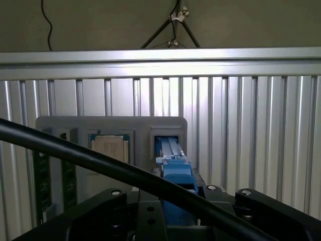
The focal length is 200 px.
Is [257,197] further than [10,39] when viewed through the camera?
No

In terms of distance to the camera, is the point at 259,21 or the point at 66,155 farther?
the point at 259,21

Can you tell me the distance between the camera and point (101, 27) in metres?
1.07

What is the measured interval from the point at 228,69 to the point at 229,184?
0.527 feet

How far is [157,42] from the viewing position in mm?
939

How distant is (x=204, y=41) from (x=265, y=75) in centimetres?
90.2

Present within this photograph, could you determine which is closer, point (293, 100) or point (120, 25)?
point (293, 100)

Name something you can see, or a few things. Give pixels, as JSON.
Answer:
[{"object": "black cable", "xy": [101, 161]}]

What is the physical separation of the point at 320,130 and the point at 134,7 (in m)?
1.08

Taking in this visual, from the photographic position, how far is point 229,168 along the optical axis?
0.28 meters

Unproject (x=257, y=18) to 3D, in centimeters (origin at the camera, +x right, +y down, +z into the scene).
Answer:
(53.4, -57.4, 107.9)

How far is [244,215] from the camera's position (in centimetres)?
9.9

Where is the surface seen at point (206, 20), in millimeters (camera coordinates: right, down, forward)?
(252, -557, 1073)

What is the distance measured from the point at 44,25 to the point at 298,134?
4.194 feet

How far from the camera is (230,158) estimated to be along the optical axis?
27.5cm

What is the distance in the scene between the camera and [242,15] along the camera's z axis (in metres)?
1.08

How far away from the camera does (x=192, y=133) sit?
0.894 feet

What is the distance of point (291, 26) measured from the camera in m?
1.08
